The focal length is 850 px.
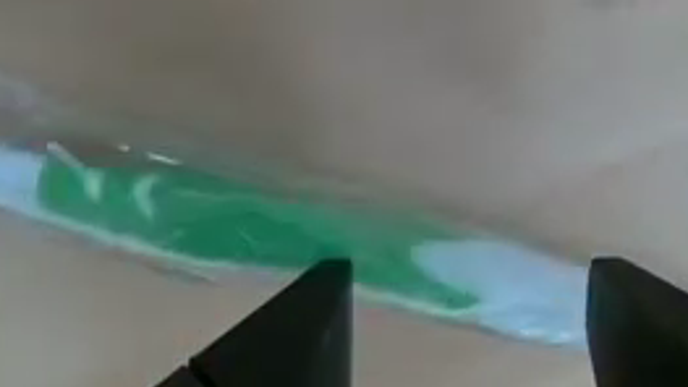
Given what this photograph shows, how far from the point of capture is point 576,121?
0.116 m

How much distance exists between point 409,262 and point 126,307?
4.3 centimetres

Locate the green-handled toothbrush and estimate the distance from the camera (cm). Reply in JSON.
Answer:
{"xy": [239, 223], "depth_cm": 12.1}

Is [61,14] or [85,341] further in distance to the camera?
[85,341]

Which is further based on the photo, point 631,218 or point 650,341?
point 631,218

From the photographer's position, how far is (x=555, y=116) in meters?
0.114

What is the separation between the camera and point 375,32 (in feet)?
0.337

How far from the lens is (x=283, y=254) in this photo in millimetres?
126

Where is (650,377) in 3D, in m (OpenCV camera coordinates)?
(0.031, 0.019, 0.086)

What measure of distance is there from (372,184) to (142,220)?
0.105 feet

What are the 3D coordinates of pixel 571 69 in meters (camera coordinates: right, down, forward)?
(0.030, -0.016, 0.109)

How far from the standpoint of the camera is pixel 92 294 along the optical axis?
5.03 inches

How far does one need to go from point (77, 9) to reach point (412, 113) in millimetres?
43

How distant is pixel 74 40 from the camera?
10.0cm

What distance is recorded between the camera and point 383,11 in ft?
0.332

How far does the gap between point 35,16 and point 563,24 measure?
0.063 metres

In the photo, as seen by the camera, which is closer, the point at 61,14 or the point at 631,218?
the point at 61,14

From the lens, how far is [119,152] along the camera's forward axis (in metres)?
0.111
